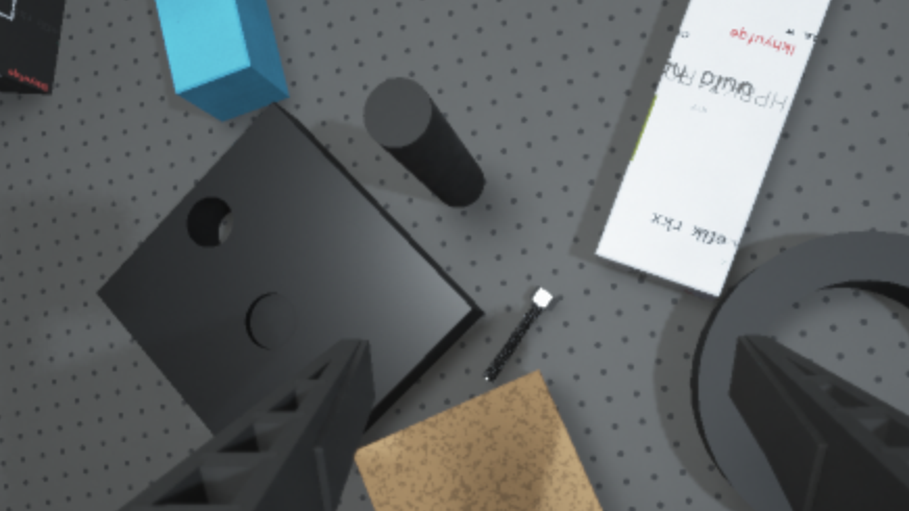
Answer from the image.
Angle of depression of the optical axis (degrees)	73
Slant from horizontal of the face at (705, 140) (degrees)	0
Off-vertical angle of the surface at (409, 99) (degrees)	90
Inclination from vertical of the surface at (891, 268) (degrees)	90
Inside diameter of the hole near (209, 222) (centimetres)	2.1
